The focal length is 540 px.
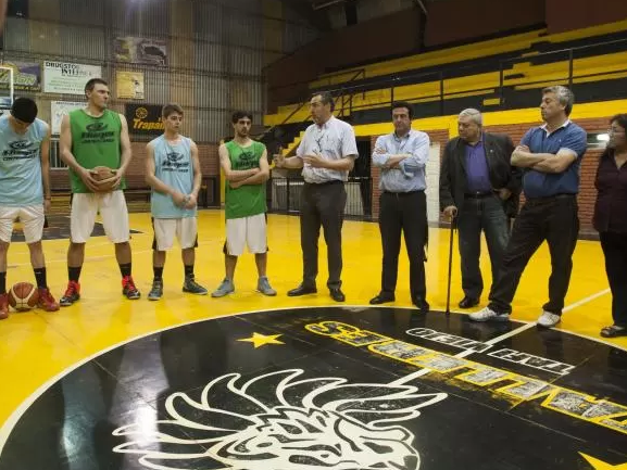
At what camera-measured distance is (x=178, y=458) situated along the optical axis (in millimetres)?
2366

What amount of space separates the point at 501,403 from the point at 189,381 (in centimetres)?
176

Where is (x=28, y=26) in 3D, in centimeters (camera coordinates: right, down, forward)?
(-919, -674, 1666)

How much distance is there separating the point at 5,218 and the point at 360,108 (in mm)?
13768

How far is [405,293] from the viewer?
558cm

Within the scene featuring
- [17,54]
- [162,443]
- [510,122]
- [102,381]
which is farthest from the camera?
[17,54]

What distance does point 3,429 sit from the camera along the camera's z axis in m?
2.58

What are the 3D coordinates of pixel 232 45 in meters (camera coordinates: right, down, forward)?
(-3.29, -7.66, 21.01)

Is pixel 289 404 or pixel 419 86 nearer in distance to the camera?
pixel 289 404

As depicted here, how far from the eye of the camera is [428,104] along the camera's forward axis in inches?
563

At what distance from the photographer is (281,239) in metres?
9.61

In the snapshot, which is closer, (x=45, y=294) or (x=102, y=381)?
(x=102, y=381)

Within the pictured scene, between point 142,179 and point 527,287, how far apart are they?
14.9 m

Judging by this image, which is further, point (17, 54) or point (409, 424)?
point (17, 54)

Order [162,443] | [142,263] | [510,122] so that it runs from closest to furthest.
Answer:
[162,443]
[142,263]
[510,122]

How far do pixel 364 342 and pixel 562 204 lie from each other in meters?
1.95

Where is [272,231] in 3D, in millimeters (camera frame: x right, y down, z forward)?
(-843, -84, 10784)

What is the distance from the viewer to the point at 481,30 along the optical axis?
16.6 m

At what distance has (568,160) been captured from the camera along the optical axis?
13.8 feet

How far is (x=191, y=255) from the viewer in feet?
17.7

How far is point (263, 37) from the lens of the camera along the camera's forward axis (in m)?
21.7

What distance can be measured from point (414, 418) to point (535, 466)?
1.96 ft

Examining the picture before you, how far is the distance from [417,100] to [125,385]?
14083 millimetres
